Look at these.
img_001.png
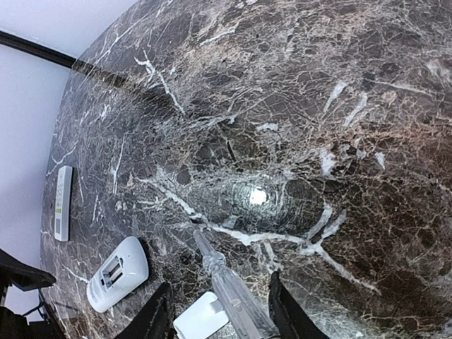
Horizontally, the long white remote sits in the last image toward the left.
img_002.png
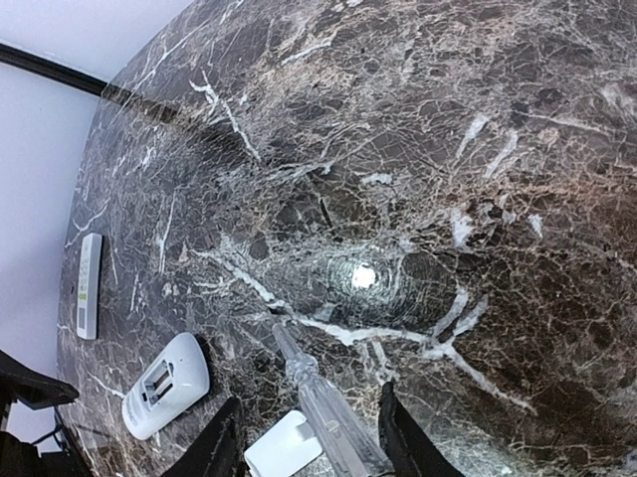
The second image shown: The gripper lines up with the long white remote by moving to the left.
